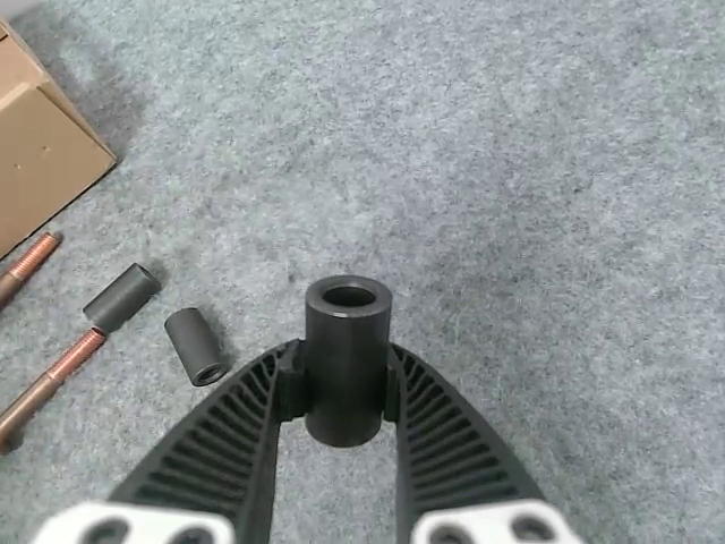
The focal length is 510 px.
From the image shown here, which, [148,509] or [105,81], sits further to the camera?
[105,81]

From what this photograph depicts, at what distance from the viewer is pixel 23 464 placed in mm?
242

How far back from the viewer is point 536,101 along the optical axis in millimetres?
276

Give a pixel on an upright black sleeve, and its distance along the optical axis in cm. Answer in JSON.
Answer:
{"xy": [346, 360], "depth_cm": 11.5}

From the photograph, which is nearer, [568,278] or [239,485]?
[239,485]

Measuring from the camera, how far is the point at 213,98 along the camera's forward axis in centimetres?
31.8

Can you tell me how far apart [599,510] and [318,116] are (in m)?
0.24

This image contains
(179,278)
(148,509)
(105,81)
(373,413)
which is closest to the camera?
(148,509)

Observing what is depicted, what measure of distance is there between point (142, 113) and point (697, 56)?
1.058ft

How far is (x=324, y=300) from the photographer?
12.3 cm

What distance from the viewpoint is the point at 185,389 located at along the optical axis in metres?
0.24

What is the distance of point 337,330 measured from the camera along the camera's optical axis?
0.11m

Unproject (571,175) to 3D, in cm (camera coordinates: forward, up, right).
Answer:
(25.4, 4.8, 9.8)

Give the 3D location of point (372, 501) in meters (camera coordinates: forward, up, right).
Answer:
(0.209, -0.094, -0.001)

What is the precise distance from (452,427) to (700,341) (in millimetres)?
165

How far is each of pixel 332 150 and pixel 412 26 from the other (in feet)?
0.32

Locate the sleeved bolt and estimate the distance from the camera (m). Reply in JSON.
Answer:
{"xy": [69, 360], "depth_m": 0.252}

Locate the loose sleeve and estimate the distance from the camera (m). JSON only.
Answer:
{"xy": [197, 346], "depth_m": 0.235}

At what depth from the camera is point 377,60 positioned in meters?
0.31

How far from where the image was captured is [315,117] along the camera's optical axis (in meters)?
0.30
